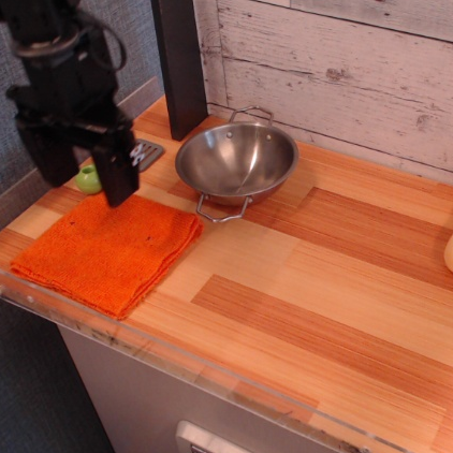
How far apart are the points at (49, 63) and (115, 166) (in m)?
0.071
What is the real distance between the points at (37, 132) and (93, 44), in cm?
7.5
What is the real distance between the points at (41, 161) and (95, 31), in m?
0.101
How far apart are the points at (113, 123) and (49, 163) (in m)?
0.084
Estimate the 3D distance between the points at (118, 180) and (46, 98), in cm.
6.5
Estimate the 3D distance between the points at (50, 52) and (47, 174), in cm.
10.7
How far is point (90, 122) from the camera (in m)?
0.401
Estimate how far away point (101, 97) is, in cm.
42.0
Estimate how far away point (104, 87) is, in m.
0.421
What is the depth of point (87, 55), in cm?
40.0
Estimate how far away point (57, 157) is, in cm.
45.7
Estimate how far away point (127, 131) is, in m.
0.402
